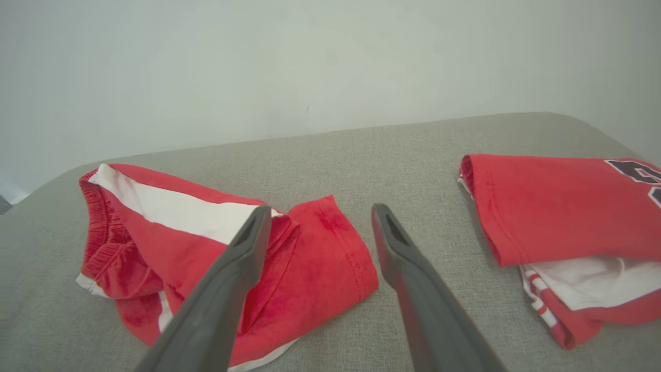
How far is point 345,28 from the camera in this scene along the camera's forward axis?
49.6cm

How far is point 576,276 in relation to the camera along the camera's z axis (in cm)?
17.5

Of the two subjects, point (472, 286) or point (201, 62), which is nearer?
point (472, 286)

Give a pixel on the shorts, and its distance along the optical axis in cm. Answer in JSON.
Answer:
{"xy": [320, 248], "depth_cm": 20.8}

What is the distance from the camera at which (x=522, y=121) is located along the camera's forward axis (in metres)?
0.397

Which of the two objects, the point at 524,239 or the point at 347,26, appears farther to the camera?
the point at 347,26

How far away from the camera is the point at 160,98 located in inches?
24.07

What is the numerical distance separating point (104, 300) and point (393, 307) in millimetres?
269

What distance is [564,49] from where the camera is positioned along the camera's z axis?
0.478 meters

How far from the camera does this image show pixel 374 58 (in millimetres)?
523

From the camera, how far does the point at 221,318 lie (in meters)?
0.064

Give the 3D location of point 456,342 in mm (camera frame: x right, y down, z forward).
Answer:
(29, 33, 58)

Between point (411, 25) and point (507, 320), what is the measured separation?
531 millimetres

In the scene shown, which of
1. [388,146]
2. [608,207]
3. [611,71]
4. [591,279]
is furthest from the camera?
[611,71]

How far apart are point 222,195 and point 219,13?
0.472 meters

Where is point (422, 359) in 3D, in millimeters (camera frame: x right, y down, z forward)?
(24, 41, 65)

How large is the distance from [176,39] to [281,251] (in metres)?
0.589

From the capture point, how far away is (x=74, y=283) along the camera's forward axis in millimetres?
252
